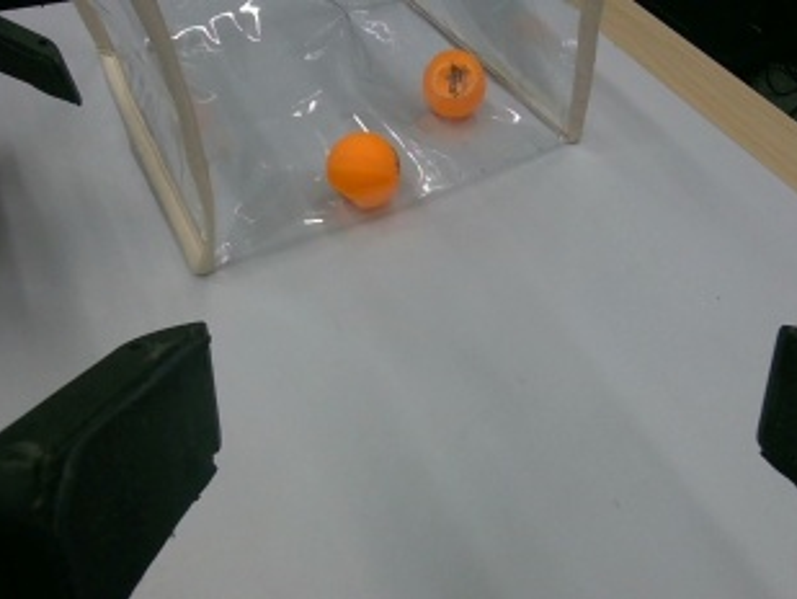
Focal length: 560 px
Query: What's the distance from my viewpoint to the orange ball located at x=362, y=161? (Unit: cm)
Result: Approximately 29.2 cm
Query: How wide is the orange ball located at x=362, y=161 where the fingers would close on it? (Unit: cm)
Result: Approximately 3.7 cm
